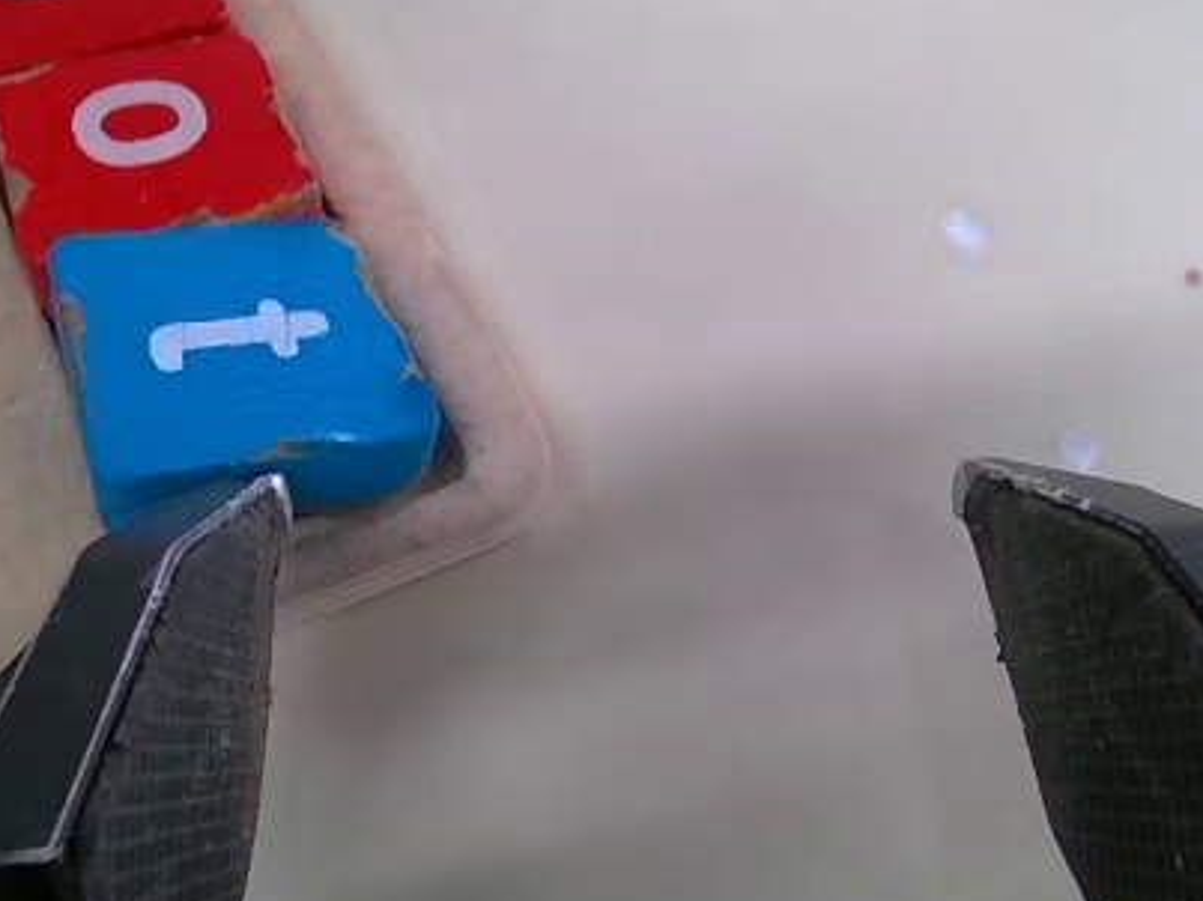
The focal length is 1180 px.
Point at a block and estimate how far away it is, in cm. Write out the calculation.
Pixel: (234, 353)
Edge pixels: (75, 382), (411, 357)
Apparent size = sqrt((411 - 75)^2 + (382 - 357)^2) = 337 px
Actual size ≈ 3.1 cm
Depth = focal length * actual size / apparent size = 1180 * 3.1 / 337 = 10.9 cm
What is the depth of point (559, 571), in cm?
11.8
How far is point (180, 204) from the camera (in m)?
0.121
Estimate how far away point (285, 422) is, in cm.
10.6
